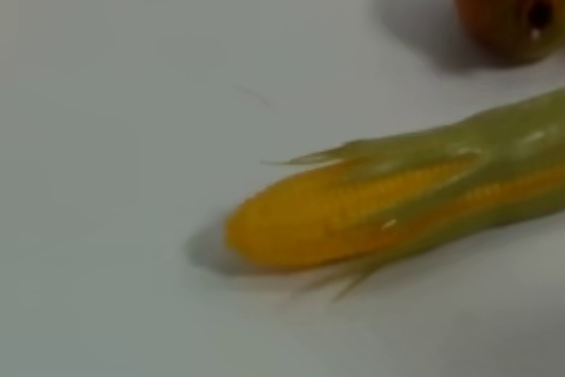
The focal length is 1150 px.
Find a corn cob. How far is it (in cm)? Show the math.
Location: (389, 199)
Opposite edges: (437, 129), (468, 234)
Size in pixels = sqrt((468 - 437)^2 + (234 - 129)^2) = 109 px
Physical size: about 4.1 cm
Distance from the camera = focal length * physical size / size in pixels = 1150 * 4.1 / 109 = 43.3 cm
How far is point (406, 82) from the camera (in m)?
0.51
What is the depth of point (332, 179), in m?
0.42
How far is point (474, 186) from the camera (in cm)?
42.2
